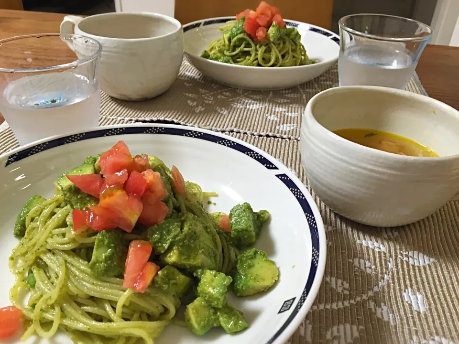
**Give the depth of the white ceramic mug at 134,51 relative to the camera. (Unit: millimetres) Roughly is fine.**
624mm

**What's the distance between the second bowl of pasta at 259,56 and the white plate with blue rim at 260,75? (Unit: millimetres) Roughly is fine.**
53mm

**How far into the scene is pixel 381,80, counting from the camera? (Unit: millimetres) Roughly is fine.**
652mm

